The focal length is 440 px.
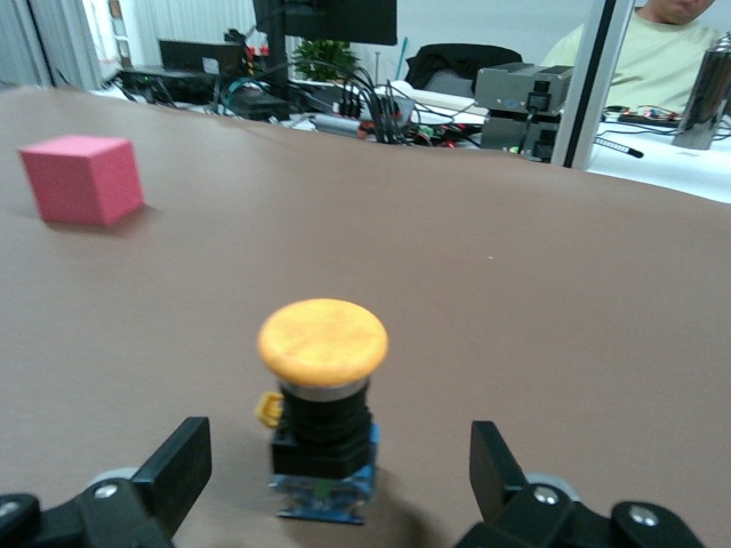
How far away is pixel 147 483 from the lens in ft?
0.38

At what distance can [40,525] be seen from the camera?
9.9 cm

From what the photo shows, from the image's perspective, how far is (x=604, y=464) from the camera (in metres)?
0.18

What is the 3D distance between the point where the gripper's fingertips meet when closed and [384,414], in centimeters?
4.1

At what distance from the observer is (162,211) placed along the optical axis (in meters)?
0.40

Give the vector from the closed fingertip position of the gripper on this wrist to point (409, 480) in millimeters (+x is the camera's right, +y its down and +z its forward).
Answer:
(26, 17, 9)

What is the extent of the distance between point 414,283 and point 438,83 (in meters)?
1.90

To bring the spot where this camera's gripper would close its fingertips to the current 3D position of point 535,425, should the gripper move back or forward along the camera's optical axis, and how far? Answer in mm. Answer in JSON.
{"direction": "forward", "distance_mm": 36}

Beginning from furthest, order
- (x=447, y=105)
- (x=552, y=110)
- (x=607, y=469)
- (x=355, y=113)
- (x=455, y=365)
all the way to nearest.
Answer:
(x=447, y=105) → (x=355, y=113) → (x=552, y=110) → (x=455, y=365) → (x=607, y=469)

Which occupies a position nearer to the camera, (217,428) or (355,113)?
(217,428)

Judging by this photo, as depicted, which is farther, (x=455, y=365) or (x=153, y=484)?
(x=455, y=365)

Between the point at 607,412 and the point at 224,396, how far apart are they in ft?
0.59

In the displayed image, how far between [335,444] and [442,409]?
0.08m

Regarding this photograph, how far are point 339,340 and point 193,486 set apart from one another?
68 millimetres

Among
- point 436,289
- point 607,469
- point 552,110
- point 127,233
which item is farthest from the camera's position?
point 552,110

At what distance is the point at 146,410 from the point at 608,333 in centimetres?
25.4

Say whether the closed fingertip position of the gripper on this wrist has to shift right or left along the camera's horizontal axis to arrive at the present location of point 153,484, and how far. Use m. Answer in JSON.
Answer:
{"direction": "left", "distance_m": 0.046}

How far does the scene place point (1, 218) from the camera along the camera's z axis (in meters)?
0.37

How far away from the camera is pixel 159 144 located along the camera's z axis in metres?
0.62

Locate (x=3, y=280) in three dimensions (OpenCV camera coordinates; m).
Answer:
(-0.240, 0.001, 0.288)

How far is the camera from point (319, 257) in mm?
337

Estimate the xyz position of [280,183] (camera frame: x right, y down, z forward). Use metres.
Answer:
(-0.098, -0.106, 0.490)

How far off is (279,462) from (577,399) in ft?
0.49

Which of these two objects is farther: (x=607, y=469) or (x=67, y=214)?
(x=67, y=214)

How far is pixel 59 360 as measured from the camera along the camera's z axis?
224 mm

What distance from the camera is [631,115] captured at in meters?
1.01

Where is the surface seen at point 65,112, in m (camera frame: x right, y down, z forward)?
(-0.548, -0.301, 0.793)
